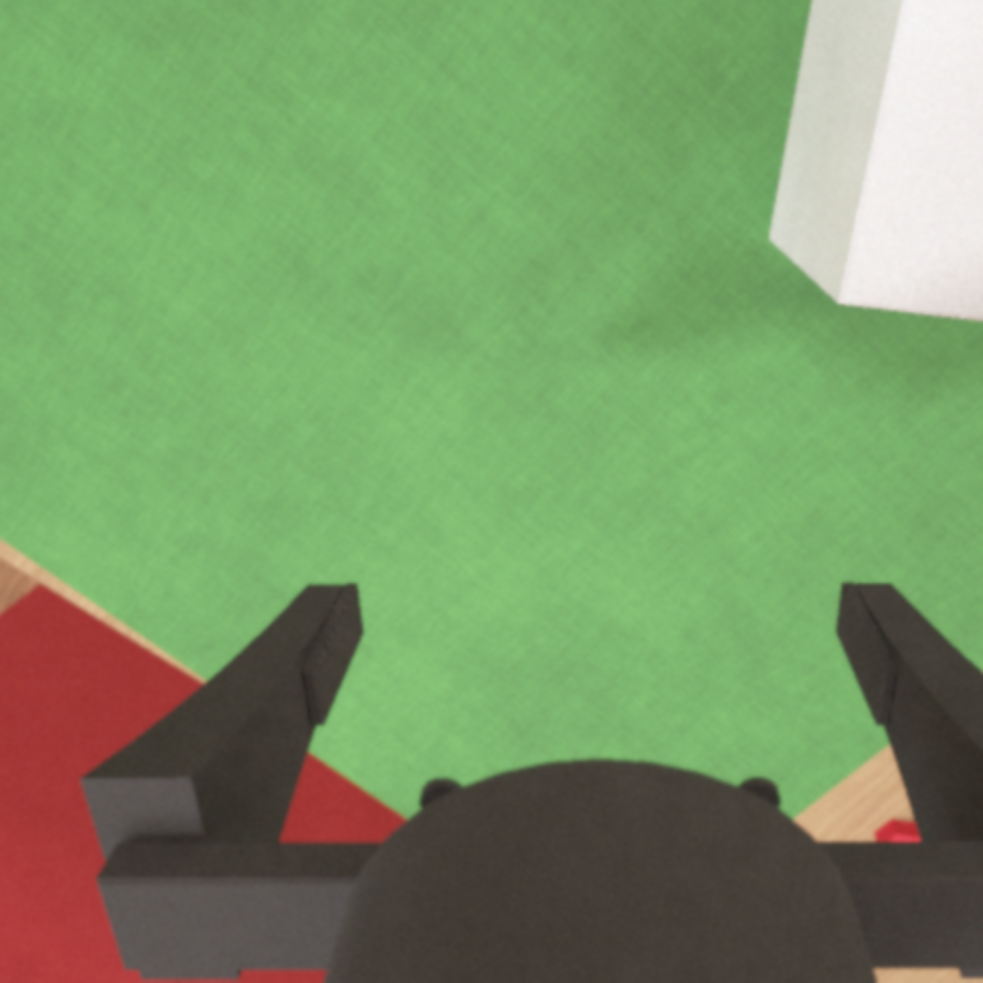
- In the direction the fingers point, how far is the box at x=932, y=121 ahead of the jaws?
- about 23 millimetres
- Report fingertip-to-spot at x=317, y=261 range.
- about 158 millimetres
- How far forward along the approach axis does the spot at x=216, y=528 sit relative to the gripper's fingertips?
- about 126 millimetres
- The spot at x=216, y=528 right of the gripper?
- no
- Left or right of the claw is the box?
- right
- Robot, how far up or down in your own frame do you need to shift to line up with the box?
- 84 millimetres up
